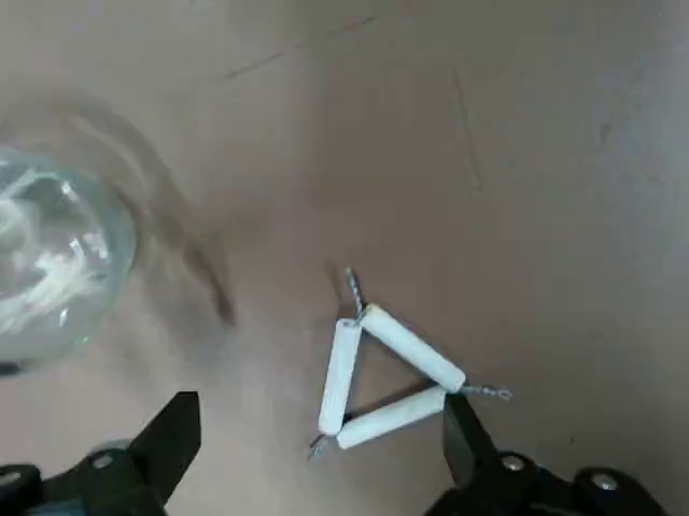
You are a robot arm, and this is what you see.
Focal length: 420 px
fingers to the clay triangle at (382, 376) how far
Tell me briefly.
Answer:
From the fingertips, the distance to the clay triangle at (382, 376) comes to 4.7 cm.
